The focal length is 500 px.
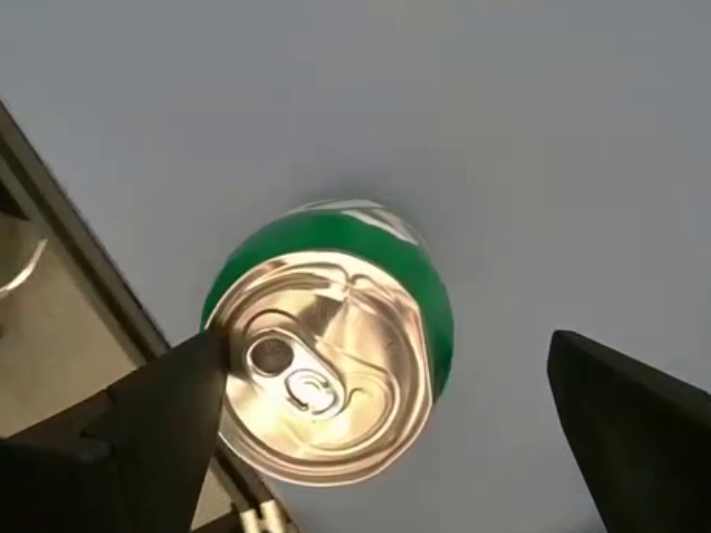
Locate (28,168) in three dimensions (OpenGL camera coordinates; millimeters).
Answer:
(-133, 40, -200)

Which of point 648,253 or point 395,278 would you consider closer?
point 395,278

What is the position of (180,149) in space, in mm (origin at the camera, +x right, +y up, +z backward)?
(-73, 49, -207)

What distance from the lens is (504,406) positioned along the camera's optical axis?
245 millimetres

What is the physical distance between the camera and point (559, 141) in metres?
0.217

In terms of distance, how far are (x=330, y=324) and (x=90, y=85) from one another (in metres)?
0.163

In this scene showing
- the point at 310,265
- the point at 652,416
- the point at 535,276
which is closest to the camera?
the point at 652,416

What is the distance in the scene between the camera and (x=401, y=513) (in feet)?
0.836

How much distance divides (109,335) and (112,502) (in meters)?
0.181

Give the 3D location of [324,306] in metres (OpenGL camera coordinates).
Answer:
(-0.006, -0.008, -0.103)

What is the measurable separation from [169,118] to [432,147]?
0.360ft

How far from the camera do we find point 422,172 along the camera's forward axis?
8.50 inches

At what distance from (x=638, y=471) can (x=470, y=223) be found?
0.152 m

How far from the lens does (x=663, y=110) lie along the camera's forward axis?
0.218m

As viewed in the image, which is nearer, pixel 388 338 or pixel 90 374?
pixel 388 338

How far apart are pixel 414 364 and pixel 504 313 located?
140 millimetres

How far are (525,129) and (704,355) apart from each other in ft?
0.472

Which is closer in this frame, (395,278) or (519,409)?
(395,278)

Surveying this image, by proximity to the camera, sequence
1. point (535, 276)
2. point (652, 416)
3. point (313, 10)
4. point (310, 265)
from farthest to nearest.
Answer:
point (535, 276)
point (313, 10)
point (310, 265)
point (652, 416)

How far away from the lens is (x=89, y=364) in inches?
8.84

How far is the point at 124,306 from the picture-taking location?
0.217 metres

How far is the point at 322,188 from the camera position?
215mm

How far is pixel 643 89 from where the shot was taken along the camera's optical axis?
215mm
